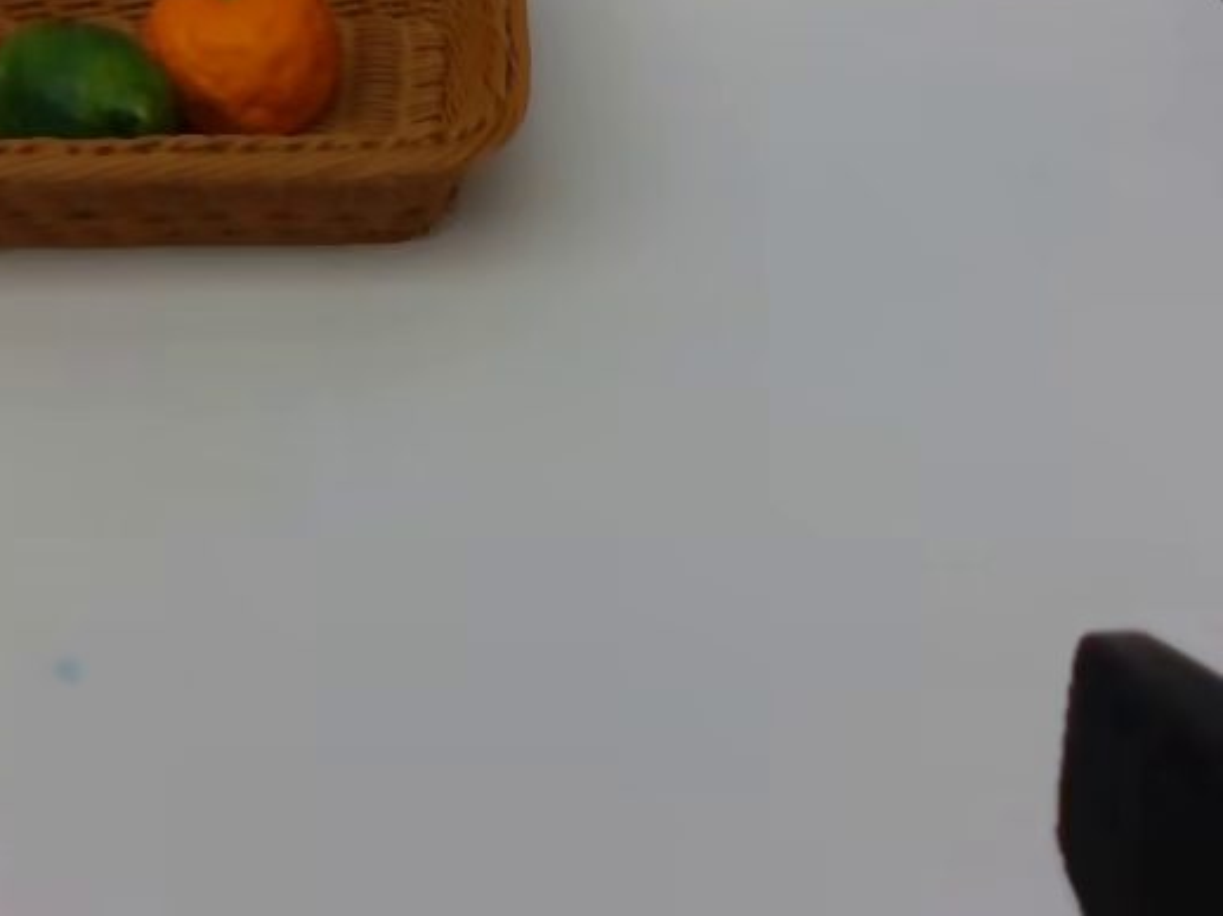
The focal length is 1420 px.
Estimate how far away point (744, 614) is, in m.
0.43
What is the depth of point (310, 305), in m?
0.53
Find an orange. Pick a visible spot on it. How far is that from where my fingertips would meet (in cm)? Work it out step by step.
Where the fingertips would meet: at (517, 724), depth ≈ 12.0 cm
Orange: at (244, 43), depth ≈ 54.7 cm
Ahead = object depth - fingertip depth = 54.7 - 12.0 = 42.7 cm
Right of the fingertips ≈ -8.8 cm
Down from the fingertips ≈ -15.2 cm
Total distance = √(ahead² + right² + down²) = √(42.7² + (-8.8)² + (-15.2)²) = 46.2 cm
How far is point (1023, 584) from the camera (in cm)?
44.0
